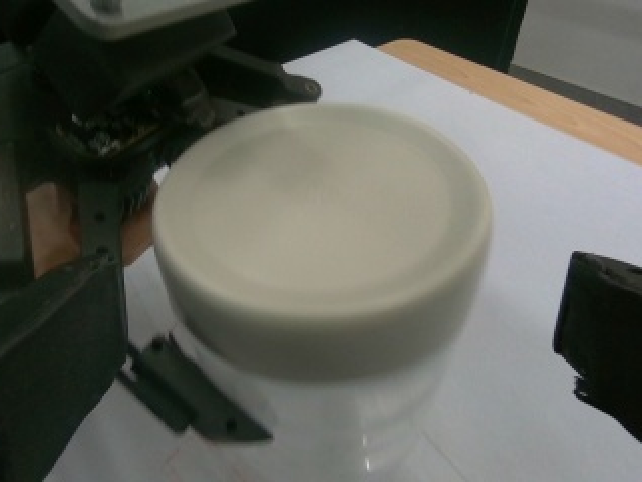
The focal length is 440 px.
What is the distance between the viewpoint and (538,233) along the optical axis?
324 millimetres

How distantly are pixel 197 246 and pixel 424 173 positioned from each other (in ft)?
0.19

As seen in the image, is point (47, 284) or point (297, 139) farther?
point (297, 139)

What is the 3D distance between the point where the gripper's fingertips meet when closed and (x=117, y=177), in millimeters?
63

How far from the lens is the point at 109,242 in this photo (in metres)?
0.11

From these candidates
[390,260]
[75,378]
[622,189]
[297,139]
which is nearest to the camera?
[75,378]

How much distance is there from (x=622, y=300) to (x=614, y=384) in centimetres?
1.5

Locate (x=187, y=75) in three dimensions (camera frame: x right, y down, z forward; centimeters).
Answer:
(-4.1, -5.1, 13.1)

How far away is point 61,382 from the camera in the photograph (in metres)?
0.06

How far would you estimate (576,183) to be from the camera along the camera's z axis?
36.1 cm

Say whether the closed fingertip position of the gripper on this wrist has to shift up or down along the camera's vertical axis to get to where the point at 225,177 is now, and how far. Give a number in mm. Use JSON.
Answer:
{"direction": "up", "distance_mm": 22}

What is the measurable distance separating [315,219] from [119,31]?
0.05 m

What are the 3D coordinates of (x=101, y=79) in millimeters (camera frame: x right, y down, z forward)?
(-49, -36, 94)

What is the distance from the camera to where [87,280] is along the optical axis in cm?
7.0

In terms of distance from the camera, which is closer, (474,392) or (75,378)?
(75,378)

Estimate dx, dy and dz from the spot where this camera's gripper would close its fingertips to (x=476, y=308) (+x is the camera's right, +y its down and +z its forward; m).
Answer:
(0.095, 0.036, 0.167)

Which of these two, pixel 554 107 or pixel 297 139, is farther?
pixel 554 107

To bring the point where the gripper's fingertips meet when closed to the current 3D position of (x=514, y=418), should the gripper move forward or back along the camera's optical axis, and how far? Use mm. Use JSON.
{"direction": "forward", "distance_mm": 118}

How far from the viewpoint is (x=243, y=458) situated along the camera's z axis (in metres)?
0.22

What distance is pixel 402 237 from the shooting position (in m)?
0.10

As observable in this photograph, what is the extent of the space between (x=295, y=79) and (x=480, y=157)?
0.27 m

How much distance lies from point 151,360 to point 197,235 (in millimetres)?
37

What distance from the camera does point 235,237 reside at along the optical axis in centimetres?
9.2

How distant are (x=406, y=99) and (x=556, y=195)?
188 mm

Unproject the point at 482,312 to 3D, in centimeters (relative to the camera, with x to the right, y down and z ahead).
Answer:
(10.0, 4.4, 27.7)

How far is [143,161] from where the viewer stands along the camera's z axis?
0.399 ft

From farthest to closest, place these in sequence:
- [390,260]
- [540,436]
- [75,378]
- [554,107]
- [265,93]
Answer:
[554,107], [540,436], [265,93], [390,260], [75,378]
